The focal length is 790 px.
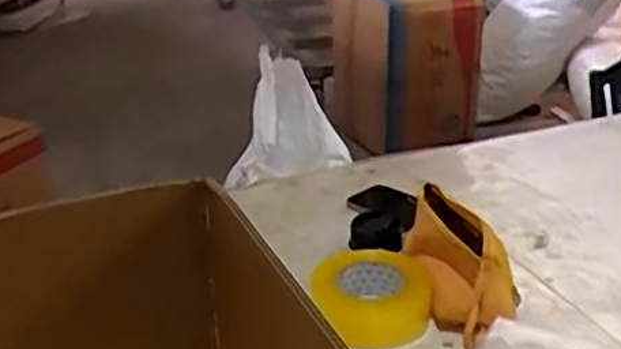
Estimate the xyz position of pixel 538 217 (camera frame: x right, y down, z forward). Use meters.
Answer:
(0.324, 0.061, 1.115)

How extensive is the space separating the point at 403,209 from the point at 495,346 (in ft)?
1.010

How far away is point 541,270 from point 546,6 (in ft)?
6.113

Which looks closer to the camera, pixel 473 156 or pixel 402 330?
pixel 402 330

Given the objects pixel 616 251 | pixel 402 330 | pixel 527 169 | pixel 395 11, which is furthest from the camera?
pixel 395 11

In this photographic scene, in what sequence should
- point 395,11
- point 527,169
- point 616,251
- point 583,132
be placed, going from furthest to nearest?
point 395,11, point 583,132, point 527,169, point 616,251

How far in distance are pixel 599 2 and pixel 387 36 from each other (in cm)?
70.3

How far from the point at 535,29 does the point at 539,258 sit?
1815 millimetres

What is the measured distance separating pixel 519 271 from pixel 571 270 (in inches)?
2.82

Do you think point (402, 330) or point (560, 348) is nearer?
point (560, 348)

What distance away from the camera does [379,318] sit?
34.49 inches

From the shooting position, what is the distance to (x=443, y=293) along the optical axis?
882mm

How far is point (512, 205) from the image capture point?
45.42 inches

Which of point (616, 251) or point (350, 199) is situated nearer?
point (616, 251)

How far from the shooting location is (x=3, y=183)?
141.6cm

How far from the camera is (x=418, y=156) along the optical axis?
51.31 inches

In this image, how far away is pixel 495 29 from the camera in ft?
9.329

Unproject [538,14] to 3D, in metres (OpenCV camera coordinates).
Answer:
(0.764, -0.536, 2.642)

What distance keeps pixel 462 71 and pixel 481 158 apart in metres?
1.379

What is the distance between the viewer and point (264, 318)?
769mm

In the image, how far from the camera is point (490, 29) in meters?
2.874

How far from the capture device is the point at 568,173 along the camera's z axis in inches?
50.28

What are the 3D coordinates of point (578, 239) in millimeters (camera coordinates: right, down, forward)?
(357, 86, 1048)
